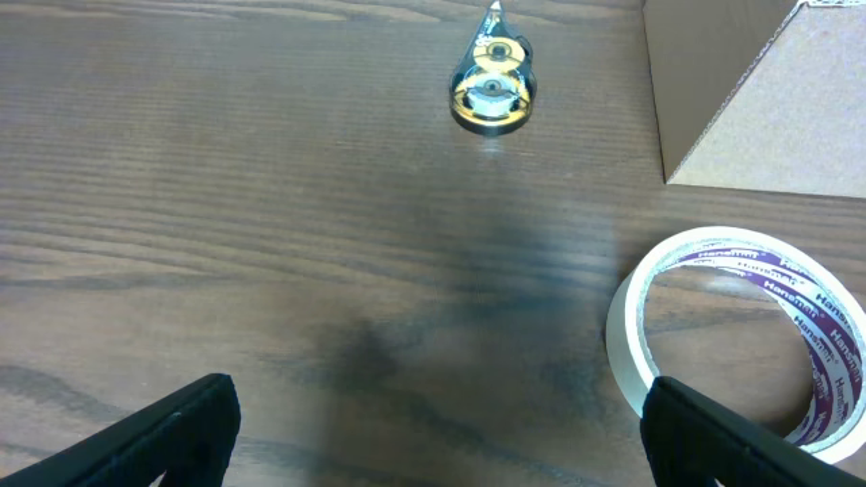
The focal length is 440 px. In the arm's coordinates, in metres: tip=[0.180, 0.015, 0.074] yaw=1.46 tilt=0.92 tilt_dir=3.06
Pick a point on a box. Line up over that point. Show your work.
Box: pixel (759, 60)
Spot straight below the gripper: (442, 428)
Gap right in the image ≈ 0.111 m
Gap up in the image ≈ 0.112 m
Image right, in the arm's axes = (cos(yaw), sin(yaw)) = (cos(1.46), sin(1.46)) = (0.111, 0.994)
Image up, in the arm's axes = (-sin(yaw), cos(yaw)) = (-0.994, 0.111)
Move = gap right * image right + gap up * image up = 0.111 * (0.111, 0.994) + 0.112 * (-0.994, 0.111) = (-0.099, 0.123) m
New position = tip + move = (0.180, 0.015) + (-0.099, 0.123) = (0.081, 0.138) m
Length of the move = sqrt((-0.099)^2 + 0.123^2) = 0.158 m
Lined up to begin with (within 0.02 m)? 0.158 >= 0.02, so no
